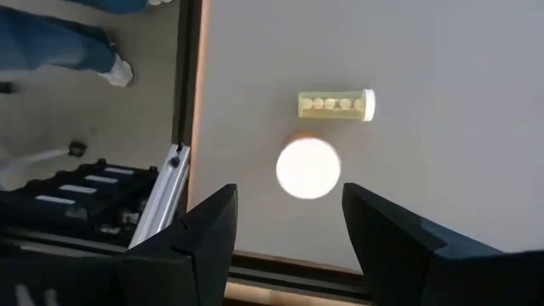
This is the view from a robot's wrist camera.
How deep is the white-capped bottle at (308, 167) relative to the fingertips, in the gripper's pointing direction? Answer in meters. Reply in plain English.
Along the gripper's pointing direction, the white-capped bottle at (308, 167) lies ahead of the fingertips by 0.084 meters.
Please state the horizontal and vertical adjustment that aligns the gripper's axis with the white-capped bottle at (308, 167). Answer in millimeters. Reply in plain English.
To center the white-capped bottle at (308, 167) on the tool axis, the gripper moves 17 millimeters to the right and 22 millimeters down.
